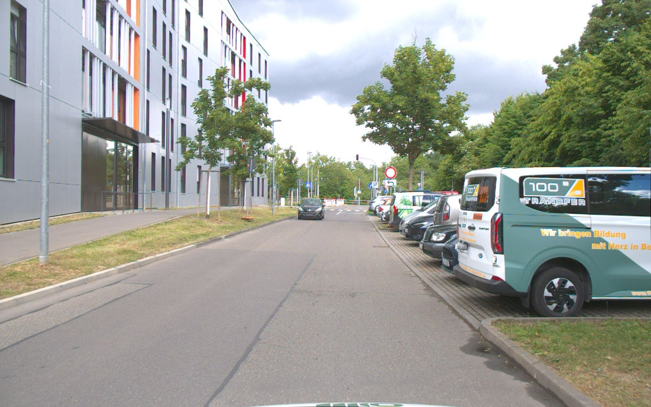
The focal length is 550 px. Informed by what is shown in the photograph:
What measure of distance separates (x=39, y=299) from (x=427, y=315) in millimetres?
5391

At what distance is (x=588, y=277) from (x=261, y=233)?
53.6ft

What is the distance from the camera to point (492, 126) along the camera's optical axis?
45.6m

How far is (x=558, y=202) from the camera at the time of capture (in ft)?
23.6

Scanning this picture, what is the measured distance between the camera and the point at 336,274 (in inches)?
442

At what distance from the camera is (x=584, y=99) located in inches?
904

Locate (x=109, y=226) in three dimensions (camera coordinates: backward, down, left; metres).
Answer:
(-16.84, 0.78, 6.81)

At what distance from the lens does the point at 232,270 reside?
11.2 m

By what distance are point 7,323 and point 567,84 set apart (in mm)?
27222

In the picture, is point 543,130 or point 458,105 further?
point 458,105

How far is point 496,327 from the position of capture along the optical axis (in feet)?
21.3

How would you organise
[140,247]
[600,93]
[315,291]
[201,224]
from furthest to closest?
[600,93]
[201,224]
[140,247]
[315,291]

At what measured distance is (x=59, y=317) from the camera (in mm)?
6719

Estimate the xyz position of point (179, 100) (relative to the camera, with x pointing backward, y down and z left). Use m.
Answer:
(-40.55, -7.03, 11.18)

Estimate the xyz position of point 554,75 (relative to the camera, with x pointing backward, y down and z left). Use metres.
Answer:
(-34.15, -7.40, -13.96)

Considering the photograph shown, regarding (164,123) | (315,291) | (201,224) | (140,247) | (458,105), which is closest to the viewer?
(315,291)

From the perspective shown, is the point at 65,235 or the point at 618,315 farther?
the point at 65,235

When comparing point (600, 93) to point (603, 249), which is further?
point (600, 93)

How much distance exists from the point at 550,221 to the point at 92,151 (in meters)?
20.6

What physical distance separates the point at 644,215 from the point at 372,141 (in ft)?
71.6

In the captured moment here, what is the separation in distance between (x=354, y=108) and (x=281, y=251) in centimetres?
1351

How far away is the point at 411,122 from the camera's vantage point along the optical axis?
26706 millimetres

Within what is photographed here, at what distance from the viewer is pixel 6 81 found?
614 inches
